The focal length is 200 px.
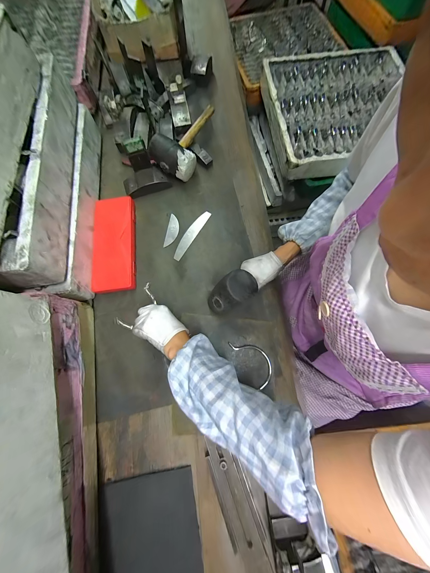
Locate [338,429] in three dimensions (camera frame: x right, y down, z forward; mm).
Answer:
(317, 369, 506)

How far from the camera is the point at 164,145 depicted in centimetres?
49.8

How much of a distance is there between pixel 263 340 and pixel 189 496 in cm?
32.9

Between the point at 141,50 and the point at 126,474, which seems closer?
the point at 126,474

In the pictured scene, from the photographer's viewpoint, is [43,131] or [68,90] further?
[68,90]

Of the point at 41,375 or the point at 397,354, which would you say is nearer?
the point at 397,354

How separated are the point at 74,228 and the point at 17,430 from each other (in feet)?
1.223

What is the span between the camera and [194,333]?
44.9cm

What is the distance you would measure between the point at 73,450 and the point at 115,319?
23.3 centimetres

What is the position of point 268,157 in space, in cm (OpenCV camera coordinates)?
(27.9, -67.7, 102.6)

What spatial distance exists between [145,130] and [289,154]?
0.472m

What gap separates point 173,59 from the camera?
0.717 metres

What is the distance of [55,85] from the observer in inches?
17.31

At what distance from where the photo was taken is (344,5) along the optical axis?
1078 millimetres

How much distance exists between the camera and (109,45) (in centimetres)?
66.2

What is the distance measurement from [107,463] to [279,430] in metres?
0.387

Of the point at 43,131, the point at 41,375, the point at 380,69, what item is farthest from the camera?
the point at 380,69

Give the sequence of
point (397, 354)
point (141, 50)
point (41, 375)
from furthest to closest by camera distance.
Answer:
point (141, 50)
point (41, 375)
point (397, 354)

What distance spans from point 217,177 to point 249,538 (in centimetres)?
78.9

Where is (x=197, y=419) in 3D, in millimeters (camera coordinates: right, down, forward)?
(-27, 204, 300)

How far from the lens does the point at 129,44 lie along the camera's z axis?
0.650 meters

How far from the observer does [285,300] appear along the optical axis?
493mm

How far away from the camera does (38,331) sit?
0.866 feet
